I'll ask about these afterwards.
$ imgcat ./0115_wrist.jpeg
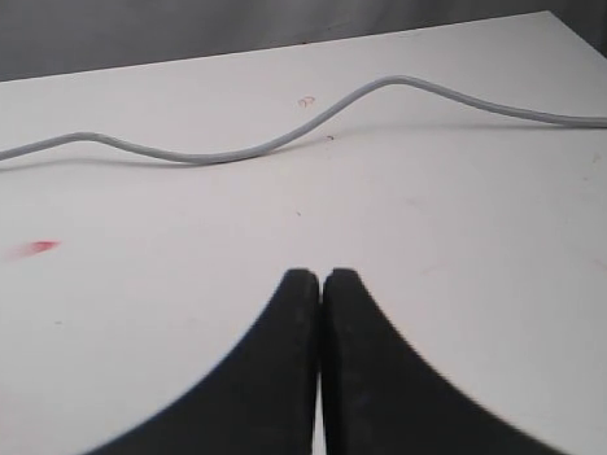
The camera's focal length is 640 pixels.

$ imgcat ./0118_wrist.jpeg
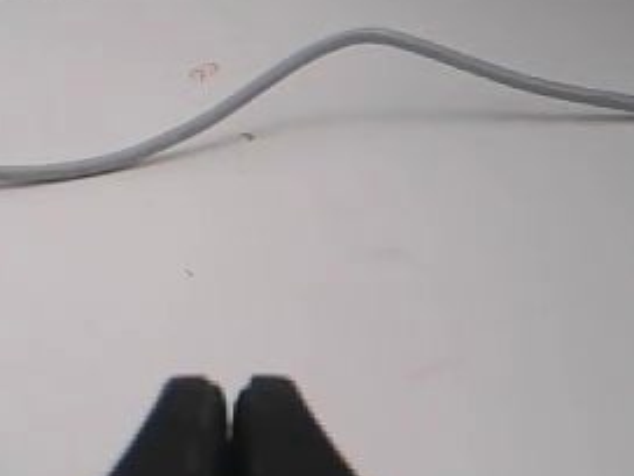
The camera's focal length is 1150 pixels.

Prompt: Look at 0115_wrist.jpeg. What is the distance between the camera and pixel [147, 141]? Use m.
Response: 0.540 m.

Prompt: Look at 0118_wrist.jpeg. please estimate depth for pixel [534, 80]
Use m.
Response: 0.532 m.

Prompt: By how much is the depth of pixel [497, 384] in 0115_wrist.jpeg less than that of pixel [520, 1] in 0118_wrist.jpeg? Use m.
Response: 0.296 m.

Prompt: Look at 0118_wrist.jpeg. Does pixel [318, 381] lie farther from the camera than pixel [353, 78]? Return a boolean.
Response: False

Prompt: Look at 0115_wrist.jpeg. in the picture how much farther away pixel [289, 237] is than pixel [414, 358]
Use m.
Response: 0.336 m.

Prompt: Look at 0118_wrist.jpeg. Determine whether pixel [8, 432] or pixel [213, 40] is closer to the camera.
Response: Pixel [8, 432].

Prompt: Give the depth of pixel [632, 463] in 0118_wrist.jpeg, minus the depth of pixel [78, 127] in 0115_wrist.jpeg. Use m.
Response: -0.209 m.

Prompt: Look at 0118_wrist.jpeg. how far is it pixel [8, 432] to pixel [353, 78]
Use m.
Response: 0.261 m.

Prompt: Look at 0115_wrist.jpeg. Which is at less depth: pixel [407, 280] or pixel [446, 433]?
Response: Pixel [446, 433].

